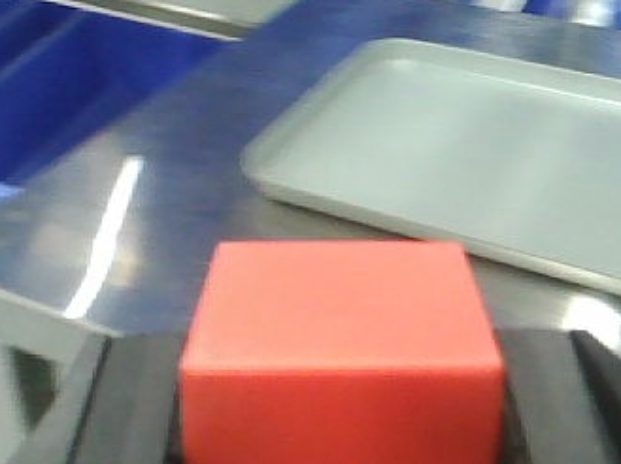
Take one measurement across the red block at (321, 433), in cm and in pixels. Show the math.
Physical span ≈ 3.3 cm
Endpoints: (184, 433), (499, 433)
Span in pixels = 499 − 184 = 315 px
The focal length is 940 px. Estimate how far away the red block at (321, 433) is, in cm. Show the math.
Depth = focal length × physical span / span in pixels = 940 × 3.3 / 315 = 9.8 cm
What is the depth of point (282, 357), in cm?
9.5
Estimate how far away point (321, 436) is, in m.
0.096
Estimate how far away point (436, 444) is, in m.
0.098
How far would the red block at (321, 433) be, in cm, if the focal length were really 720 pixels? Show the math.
Depth = focal length × physical span / span in pixels = 720 × 3.3 / 315 = 7.5 cm
